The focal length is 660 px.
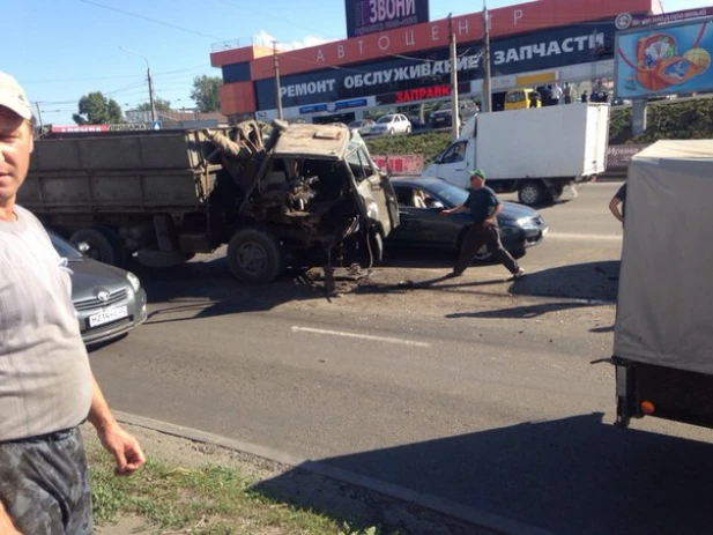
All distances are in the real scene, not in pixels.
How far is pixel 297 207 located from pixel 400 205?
91.4 inches

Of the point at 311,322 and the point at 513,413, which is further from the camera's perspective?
the point at 311,322

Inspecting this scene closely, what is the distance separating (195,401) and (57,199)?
22.9 ft

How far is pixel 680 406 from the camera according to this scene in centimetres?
400

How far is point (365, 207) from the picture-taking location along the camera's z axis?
984 cm

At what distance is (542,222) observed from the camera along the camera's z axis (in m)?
11.8

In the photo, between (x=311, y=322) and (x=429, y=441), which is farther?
(x=311, y=322)

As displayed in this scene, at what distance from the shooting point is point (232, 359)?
7.33 metres

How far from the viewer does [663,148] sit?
4.40 metres

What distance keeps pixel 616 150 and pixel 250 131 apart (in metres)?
19.0

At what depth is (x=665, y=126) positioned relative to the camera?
30.4 metres

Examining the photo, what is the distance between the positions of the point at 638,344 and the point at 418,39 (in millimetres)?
48553

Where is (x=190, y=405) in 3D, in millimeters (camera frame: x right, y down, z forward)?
(-1530, 1264, 6099)

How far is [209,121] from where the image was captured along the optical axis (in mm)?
69888

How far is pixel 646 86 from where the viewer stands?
29832 millimetres

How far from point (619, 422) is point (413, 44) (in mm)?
48780

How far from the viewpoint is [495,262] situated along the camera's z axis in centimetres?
1154

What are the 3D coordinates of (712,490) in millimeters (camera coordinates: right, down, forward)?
(2292, 1436, 4268)

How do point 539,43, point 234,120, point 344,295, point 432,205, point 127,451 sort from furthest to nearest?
point 234,120
point 539,43
point 432,205
point 344,295
point 127,451

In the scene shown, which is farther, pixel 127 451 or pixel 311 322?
pixel 311 322

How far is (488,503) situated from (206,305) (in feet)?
20.9

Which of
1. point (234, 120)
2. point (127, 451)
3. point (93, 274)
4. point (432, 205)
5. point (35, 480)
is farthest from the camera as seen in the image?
point (234, 120)

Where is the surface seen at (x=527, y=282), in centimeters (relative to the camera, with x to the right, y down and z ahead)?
(256, 22, 994)
